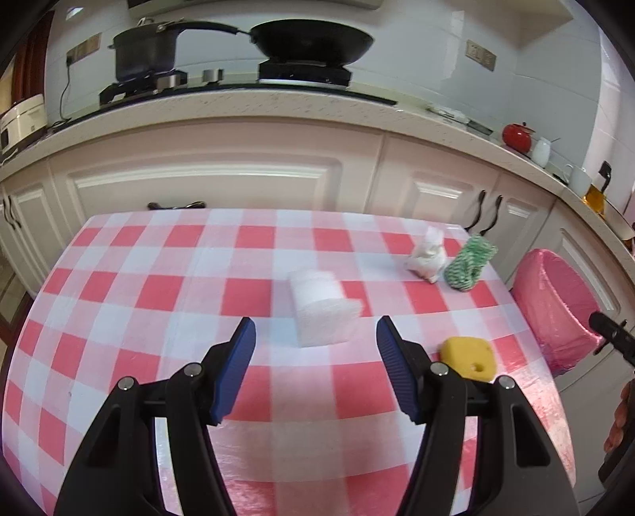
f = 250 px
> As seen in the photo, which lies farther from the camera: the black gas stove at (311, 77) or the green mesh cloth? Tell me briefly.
The more distant is the black gas stove.
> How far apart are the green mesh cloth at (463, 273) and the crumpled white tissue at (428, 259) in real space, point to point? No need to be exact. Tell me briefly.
Roughly 2 in in a straight line.
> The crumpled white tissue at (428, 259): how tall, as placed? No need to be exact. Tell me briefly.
It's 3 in tall.
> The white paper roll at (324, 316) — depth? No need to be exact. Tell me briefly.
It's roughly 8 in from the lens.
